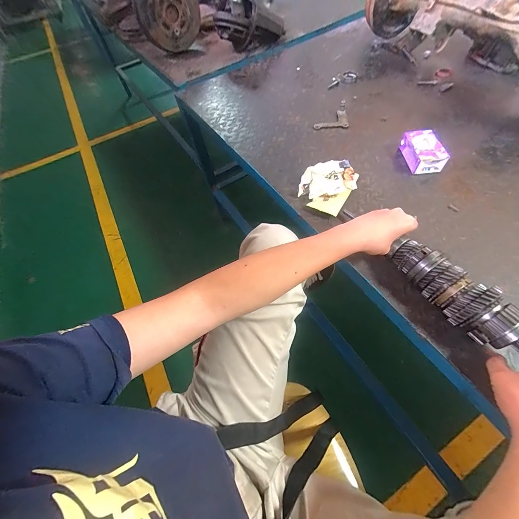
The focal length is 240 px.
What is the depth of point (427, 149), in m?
0.553
